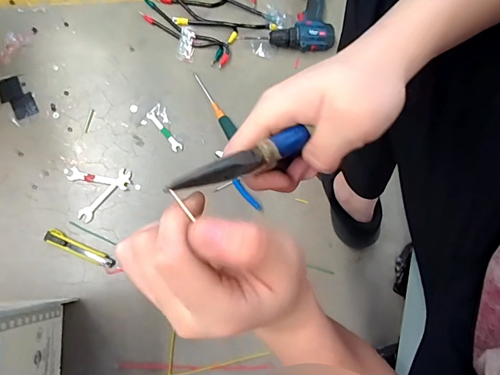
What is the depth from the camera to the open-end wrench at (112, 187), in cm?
82.1
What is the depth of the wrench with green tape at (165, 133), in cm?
85.9
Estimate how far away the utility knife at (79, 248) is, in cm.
78.9
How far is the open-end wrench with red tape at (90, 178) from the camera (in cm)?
83.0
